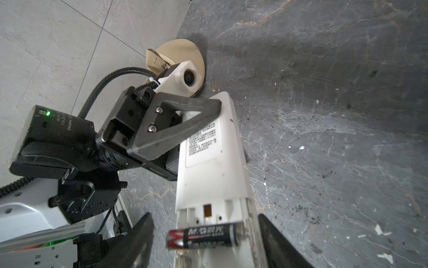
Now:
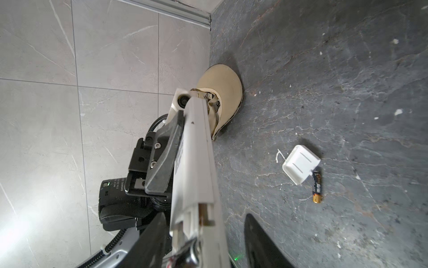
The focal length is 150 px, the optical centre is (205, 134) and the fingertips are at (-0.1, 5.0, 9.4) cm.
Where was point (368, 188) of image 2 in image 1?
[268, 192]
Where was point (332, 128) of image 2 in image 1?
[262, 143]
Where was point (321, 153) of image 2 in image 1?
[247, 160]
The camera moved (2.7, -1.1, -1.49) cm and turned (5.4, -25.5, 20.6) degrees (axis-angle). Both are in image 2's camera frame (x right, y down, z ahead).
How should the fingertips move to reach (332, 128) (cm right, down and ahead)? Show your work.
Match in image 1: (262, 143)
Lens distortion: small
With the camera's turn undone = (262, 143) rotated by (-5.4, 25.5, -20.6) degrees = (363, 120)
Disparity in x = 363 − 332 = 31 px
Pixels from centre = 363 − 205 = 158 px
Depth = (focal length × move right − pixels from centre × move ahead) ÷ disparity = (150 × 2.7 − 158 × (-1.49)) ÷ 31 = (405 − (-235.42)) ÷ 31 = 640.42 ÷ 31 = 20.7 cm
Right of the camera ≈ 17.7 cm
Down from the camera ≈ -0.8 cm
Offset = (right, down, depth) − fingertips = (17.7, -0.8, 20.7) − (-0.1, 5.0, 9.4) = (17.8, -5.8, 11.3) cm
Would the fingertips close on that exact spot? no
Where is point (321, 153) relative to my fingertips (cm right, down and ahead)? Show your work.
Match in image 1: (247, 160)
Lens distortion: small
With the camera's turn undone = (247, 160) rotated by (-5.4, 25.5, -20.6) degrees = (349, 148)
Disparity in x = 349 − 321 = 28 px
Pixels from centre = 349 − 205 = 144 px
Depth = (focal length × move right − pixels from centre × move ahead) ÷ disparity = (150 × 2.7 − 144 × (-1.49)) ÷ 28 = (405 − (-214.56)) ÷ 28 = 619.56 ÷ 28 = 22.1 cm
Right of the camera = (x − centre x) × depth ÷ focal length = (321 − 205) × 22.1 ÷ 150 = 17.1 cm
Down from the camera = (y − centre y) × depth ÷ focal length = (153 − 134) × 22.1 ÷ 150 = 2.8 cm
Offset = (right, down, depth) − fingertips = (17.1, 2.8, 22.1) − (-0.1, 5.0, 9.4) = (17.2, -2.2, 12.7) cm
Would the fingertips close on that exact spot? no
